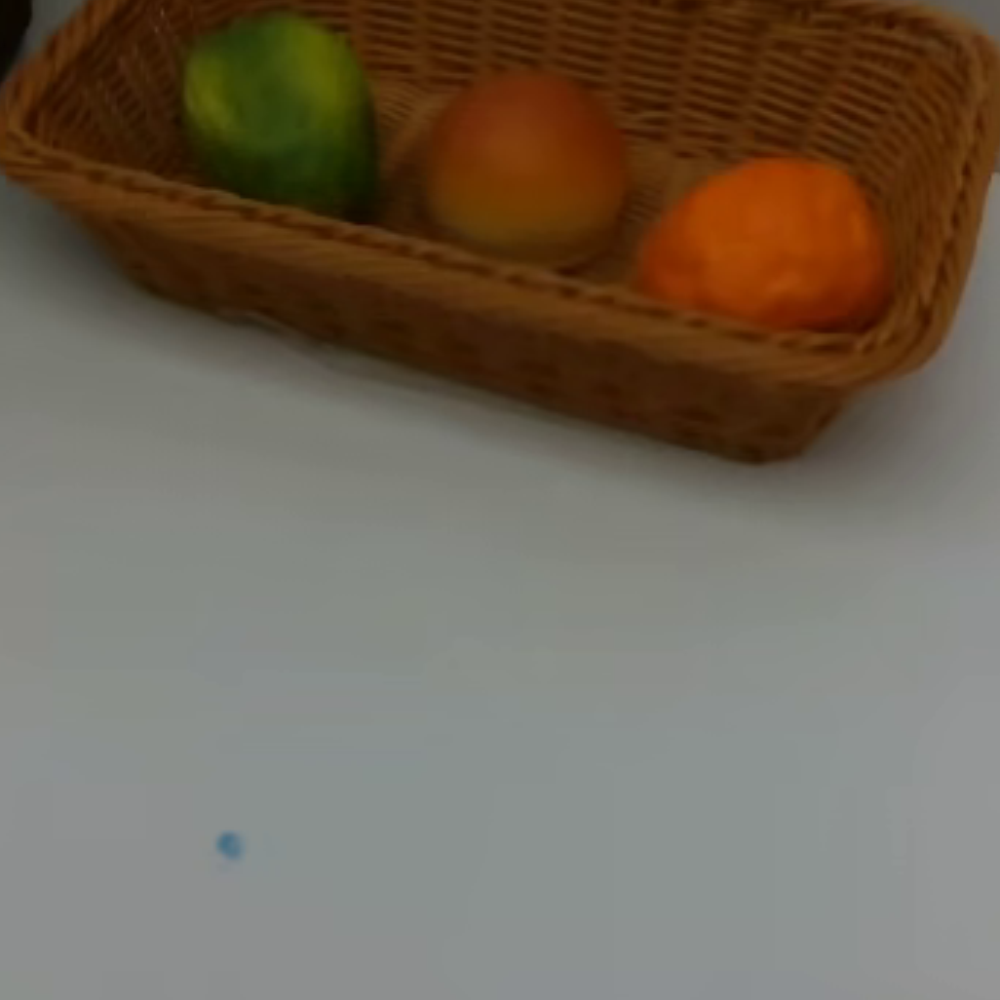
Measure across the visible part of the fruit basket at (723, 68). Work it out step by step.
Physical size ≈ 28.0 cm
Edge pixels: (51, 43), (969, 266)
Size in pixels = √((969 − 51)² + (266 − 43)²) = 945 px
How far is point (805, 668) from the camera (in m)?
0.485
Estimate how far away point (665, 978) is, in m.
0.419
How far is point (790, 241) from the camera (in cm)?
50.3
